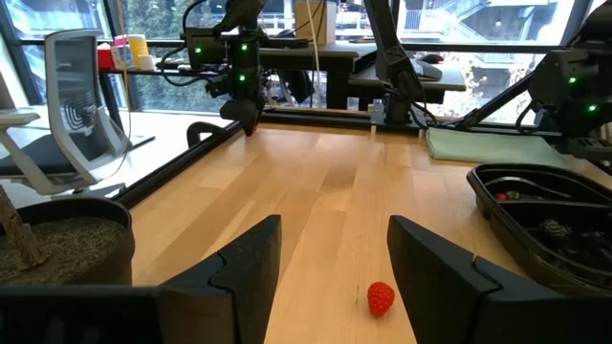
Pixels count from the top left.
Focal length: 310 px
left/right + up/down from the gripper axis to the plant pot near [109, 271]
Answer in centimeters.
15.3 cm to the left, 8.4 cm down.
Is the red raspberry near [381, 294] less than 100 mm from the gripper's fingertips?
Nope.
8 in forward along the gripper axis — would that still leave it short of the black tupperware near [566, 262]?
Nope.
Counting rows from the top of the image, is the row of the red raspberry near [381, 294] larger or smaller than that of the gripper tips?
Larger.
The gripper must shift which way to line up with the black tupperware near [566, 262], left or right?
Right.
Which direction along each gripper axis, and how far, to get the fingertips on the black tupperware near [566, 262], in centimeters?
22.4 cm to the right, 11.4 cm down, 13.9 cm forward.
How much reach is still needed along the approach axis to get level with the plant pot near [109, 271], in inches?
3.4 in.
